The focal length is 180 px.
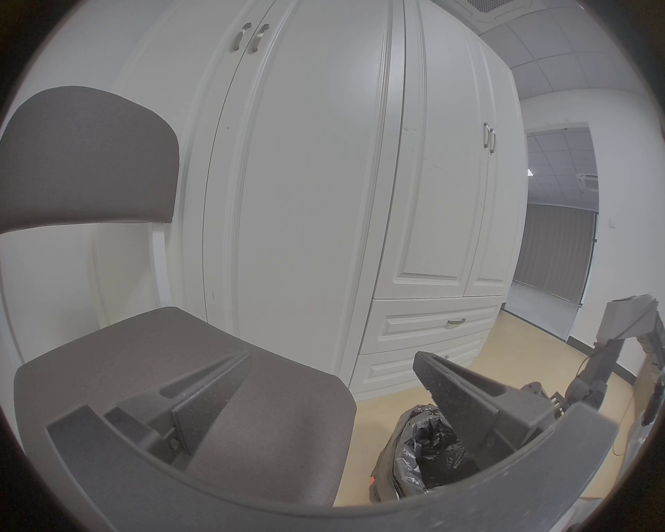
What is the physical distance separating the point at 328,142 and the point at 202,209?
289 millimetres

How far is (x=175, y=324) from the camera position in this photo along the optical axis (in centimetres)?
22.1

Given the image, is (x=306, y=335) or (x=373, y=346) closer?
(x=306, y=335)

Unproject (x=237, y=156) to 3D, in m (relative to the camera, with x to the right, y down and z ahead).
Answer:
(-0.182, -0.214, 0.290)

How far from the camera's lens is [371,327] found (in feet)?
1.563

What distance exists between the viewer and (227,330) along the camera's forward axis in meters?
0.375

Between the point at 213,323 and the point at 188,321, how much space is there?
13.5cm

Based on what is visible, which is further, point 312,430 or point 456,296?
point 456,296

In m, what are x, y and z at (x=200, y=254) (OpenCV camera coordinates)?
(-0.272, -0.026, 0.319)

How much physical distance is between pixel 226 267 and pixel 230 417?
0.289 metres

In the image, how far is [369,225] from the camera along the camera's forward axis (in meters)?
0.398

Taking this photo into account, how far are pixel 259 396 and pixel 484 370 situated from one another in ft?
3.973

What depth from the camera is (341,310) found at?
0.437 meters

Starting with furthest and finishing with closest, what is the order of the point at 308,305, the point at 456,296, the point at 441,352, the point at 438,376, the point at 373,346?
the point at 441,352 > the point at 456,296 > the point at 373,346 > the point at 308,305 > the point at 438,376

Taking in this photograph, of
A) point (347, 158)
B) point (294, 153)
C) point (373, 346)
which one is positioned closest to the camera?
point (294, 153)

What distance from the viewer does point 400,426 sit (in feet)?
1.052

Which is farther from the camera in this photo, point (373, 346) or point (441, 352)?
point (441, 352)

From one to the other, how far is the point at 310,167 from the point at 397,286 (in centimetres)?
36.1

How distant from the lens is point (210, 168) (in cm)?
28.1

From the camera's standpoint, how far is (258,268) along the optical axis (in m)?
0.360

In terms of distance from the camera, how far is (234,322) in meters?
0.376

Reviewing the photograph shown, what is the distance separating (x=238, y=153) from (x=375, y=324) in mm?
521

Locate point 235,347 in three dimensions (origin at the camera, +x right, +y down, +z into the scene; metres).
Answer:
(-0.133, 0.112, 0.217)
